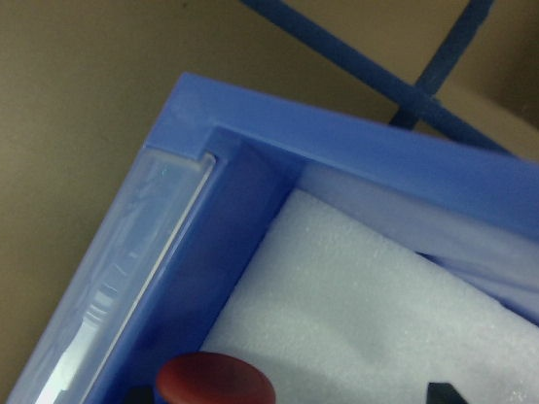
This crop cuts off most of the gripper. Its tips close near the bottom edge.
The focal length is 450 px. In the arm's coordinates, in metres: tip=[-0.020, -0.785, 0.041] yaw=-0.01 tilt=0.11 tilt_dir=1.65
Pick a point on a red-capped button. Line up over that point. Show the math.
Red-capped button: pixel (215, 392)
Going straight down, the gripper lands at: (285, 385)
Offset right in the image: about -0.022 m
Offset up in the image: about 0.011 m
Image right, in the arm's axes = (cos(yaw), sin(yaw)) = (cos(-0.01), sin(-0.01)) = (1.000, -0.010)
Image up, in the arm's axes = (-sin(yaw), cos(yaw)) = (0.010, 1.000)
Move = offset right * image right + offset up * image up = -0.022 * (1.000, -0.010) + 0.011 * (0.010, 1.000) = (-0.022, 0.011) m
Goal = tip + move = (-0.020, -0.785) + (-0.022, 0.011) = (-0.042, -0.774) m
Length of the move = sqrt((-0.022)^2 + 0.011^2) = 0.025 m
Lined up to begin with (within 0.02 m)? 0.025 >= 0.02, so no
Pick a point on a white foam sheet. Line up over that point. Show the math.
White foam sheet: pixel (349, 319)
Going straight down, the gripper lands at: (285, 385)
Offset right in the image: about 0.026 m
Offset up in the image: about 0.024 m
Image right, in the arm's axes = (cos(yaw), sin(yaw)) = (cos(-0.01), sin(-0.01)) = (1.000, -0.010)
Image up, in the arm's axes = (-sin(yaw), cos(yaw)) = (0.010, 1.000)
Move = offset right * image right + offset up * image up = 0.026 * (1.000, -0.010) + 0.024 * (0.010, 1.000) = (0.026, 0.024) m
Goal = tip + move = (-0.020, -0.785) + (0.026, 0.024) = (0.006, -0.761) m
Length of the move = sqrt(0.026^2 + 0.024^2) = 0.035 m
Lined up to begin with (within 0.02 m)? 0.035 >= 0.02, so no
